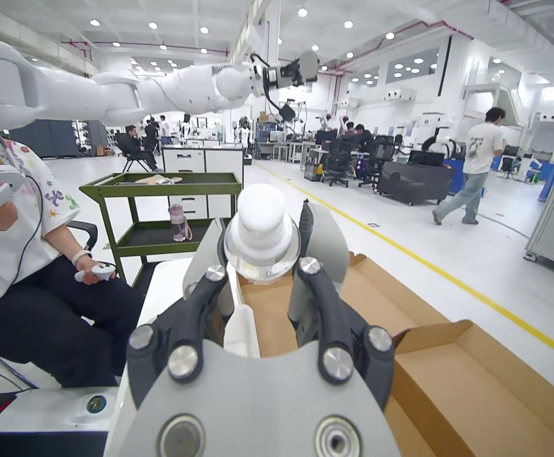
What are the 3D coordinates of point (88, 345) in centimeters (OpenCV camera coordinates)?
(-51.1, 36.4, 54.1)

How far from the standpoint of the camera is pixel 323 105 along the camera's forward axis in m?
6.19

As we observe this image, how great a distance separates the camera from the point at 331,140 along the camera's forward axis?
167.31 inches

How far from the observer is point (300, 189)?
374.2cm

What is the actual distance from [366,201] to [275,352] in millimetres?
3149

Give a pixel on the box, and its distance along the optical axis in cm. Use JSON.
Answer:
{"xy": [389, 310], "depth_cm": 48.9}

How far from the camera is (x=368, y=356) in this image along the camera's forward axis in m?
0.06

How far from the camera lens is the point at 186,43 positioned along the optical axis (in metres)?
6.03

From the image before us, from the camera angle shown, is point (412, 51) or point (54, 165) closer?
point (54, 165)

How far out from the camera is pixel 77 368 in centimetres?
50.5

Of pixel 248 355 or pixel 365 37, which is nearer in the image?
pixel 248 355

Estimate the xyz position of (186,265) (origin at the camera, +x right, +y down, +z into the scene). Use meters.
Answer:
(-0.281, 0.162, 0.688)

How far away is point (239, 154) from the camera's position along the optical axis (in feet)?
6.21

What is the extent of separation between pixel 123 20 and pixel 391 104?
722.0 cm

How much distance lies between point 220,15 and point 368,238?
20.114 ft

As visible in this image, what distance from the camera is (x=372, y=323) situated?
0.40 metres

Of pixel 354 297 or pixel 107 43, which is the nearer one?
pixel 354 297

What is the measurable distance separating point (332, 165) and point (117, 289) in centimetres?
422.1
